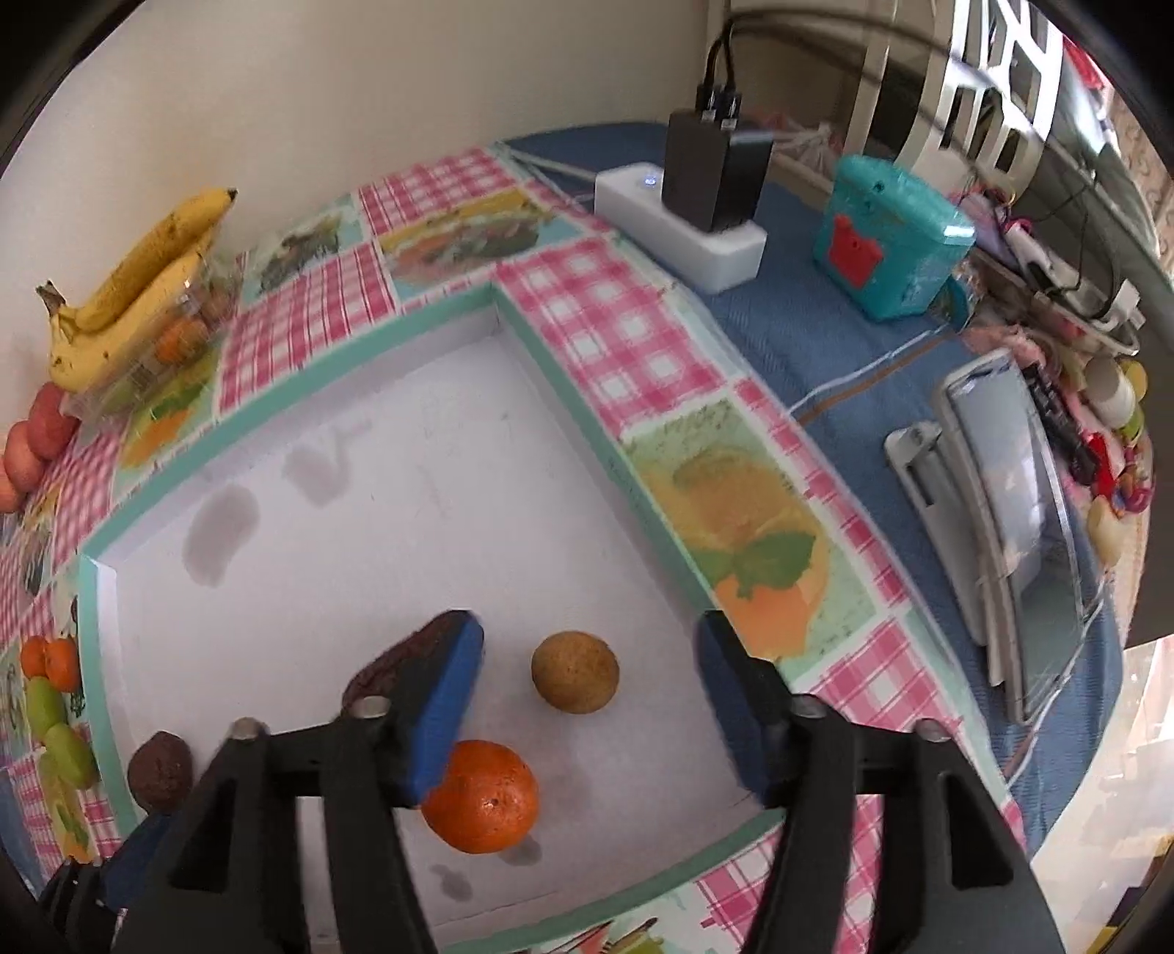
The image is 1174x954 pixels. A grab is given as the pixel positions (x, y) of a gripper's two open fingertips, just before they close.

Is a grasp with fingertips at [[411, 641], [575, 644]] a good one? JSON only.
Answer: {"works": false, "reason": "finger_hits_object"}

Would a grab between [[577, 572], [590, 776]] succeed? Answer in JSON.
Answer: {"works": true}

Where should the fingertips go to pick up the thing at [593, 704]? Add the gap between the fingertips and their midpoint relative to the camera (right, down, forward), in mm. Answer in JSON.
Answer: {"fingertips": [[517, 713], [636, 632]], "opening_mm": 48, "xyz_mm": [-2, 55, 139]}

